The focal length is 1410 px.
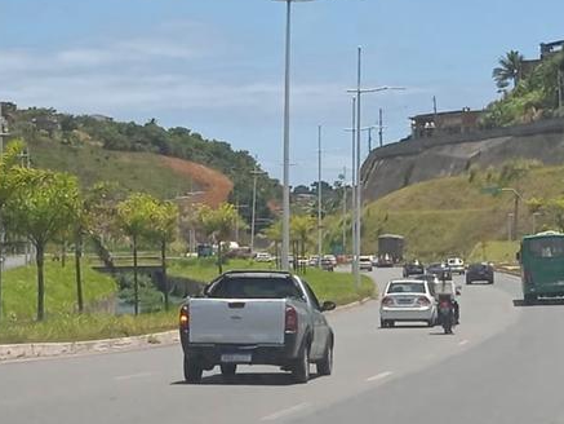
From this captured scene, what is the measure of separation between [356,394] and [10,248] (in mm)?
38911

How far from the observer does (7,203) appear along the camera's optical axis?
43282 millimetres

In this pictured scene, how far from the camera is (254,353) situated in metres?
22.1

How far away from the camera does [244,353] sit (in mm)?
22170

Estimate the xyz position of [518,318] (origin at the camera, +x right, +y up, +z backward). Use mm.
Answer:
(8381, -3779, -50251)

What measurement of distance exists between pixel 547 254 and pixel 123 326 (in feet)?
102

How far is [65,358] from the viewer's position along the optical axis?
1108 inches

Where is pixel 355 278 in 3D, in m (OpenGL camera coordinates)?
(3.82, -3.46, -73.43)

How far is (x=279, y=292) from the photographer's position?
23697mm

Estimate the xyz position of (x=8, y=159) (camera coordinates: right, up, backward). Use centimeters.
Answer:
(-811, 155, -4160)

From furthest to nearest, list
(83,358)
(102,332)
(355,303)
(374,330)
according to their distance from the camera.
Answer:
(355,303), (374,330), (102,332), (83,358)

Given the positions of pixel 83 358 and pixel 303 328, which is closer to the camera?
pixel 303 328

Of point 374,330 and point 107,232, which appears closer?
point 374,330

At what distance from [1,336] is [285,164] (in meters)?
25.4

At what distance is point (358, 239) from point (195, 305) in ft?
179

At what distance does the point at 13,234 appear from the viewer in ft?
160

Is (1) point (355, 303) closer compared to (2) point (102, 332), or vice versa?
(2) point (102, 332)

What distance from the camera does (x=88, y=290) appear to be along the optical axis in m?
79.2

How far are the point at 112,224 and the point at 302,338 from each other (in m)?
45.2

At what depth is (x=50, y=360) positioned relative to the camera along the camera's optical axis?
2757 centimetres

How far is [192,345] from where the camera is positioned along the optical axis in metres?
22.2

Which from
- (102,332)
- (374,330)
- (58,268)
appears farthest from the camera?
(58,268)

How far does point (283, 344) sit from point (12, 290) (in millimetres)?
43947
